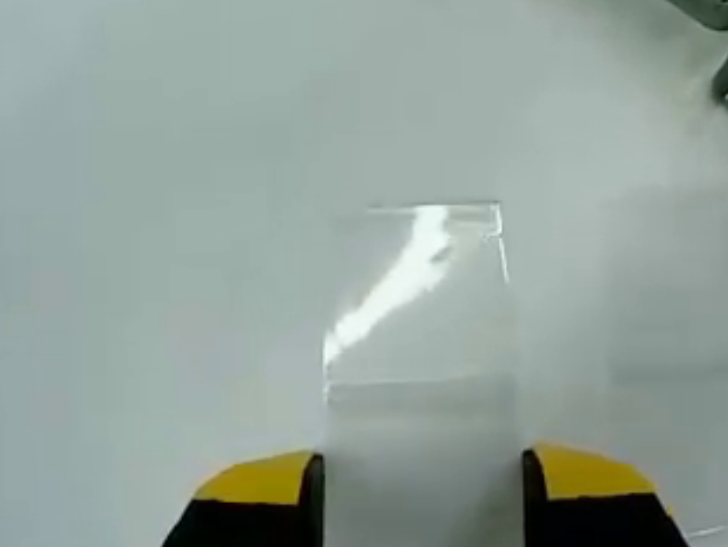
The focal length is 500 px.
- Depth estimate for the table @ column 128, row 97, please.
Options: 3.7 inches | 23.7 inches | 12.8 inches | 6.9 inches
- 6.9 inches
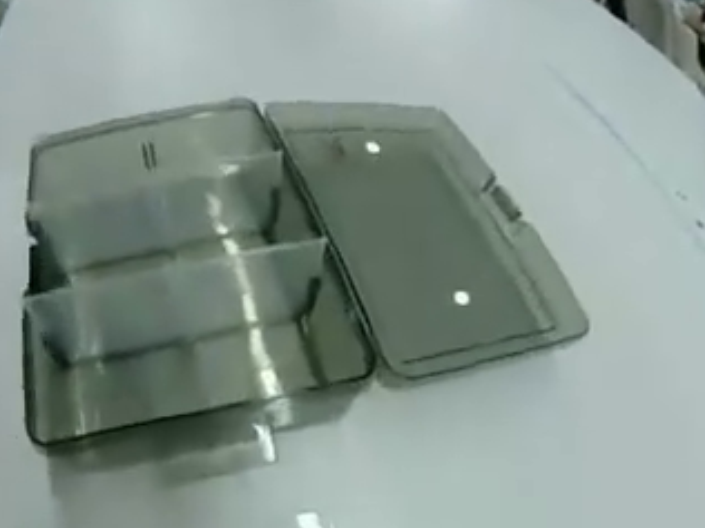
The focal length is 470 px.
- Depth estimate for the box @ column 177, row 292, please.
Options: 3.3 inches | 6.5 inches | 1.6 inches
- 6.5 inches
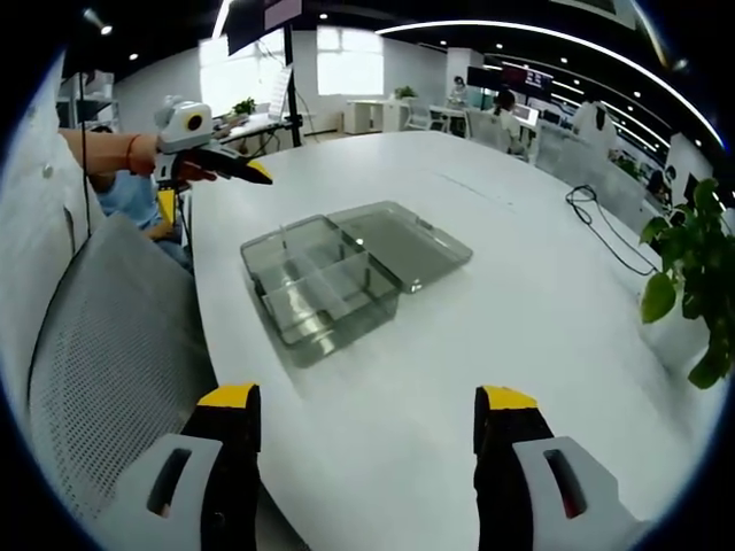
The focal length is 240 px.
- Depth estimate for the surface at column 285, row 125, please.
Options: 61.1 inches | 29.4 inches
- 29.4 inches
